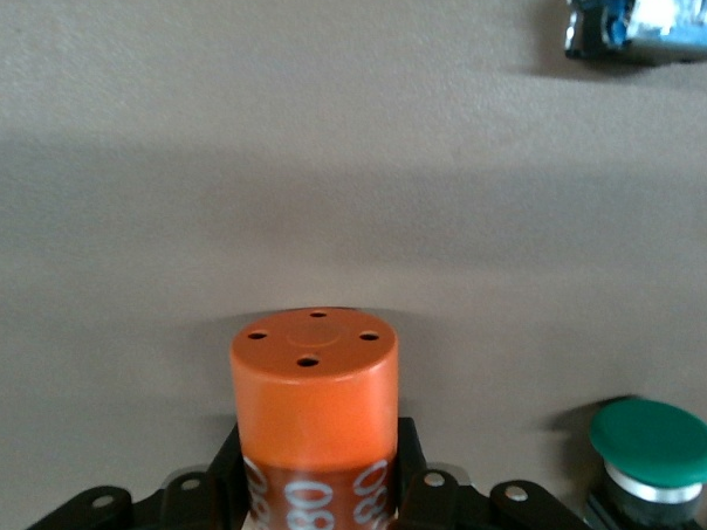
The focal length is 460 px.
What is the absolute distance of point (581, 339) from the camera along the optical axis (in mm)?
159

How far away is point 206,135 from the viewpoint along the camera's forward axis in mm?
125

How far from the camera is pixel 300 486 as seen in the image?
111 mm

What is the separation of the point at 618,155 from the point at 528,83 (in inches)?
1.50

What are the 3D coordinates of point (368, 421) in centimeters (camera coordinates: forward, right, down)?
(11.2, 0.4, 3.9)

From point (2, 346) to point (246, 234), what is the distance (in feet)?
0.26

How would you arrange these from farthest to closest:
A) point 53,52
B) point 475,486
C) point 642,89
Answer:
point 475,486 → point 642,89 → point 53,52

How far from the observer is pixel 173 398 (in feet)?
0.48

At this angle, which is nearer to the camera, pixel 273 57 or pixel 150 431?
pixel 273 57

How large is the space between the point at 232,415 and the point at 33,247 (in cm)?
7.8

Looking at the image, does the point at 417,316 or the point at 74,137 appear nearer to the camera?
the point at 74,137

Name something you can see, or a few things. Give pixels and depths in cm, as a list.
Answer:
- green-capped button (656, 447): 14.8 cm
- orange cylinder (314, 434): 10.7 cm

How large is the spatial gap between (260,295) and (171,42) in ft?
0.24

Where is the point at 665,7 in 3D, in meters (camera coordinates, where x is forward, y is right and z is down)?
(0.106, 0.073, -0.060)

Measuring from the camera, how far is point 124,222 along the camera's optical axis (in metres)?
0.13

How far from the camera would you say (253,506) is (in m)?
0.12

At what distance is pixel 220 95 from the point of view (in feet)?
0.40

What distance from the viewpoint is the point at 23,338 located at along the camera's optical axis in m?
0.14
